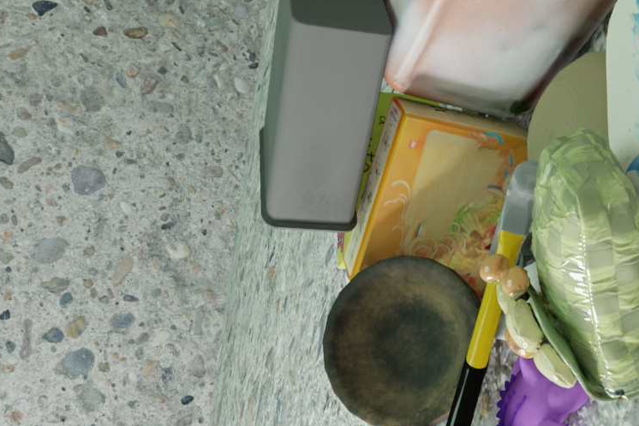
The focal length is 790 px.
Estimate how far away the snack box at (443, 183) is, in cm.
81.7
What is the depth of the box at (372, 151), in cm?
99.3
